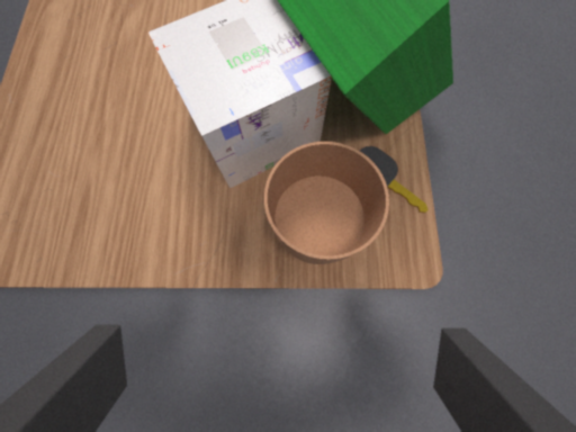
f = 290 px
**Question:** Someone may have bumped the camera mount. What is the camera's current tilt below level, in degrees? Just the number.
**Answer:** 74

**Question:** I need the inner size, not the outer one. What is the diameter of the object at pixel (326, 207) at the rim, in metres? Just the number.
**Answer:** 0.054

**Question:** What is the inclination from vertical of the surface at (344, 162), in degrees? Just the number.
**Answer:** 3

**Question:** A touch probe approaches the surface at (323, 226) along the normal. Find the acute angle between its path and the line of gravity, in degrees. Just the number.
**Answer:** 0

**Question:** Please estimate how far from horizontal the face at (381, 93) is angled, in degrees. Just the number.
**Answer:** 90

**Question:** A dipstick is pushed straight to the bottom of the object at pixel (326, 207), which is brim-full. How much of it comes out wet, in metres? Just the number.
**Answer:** 0.033

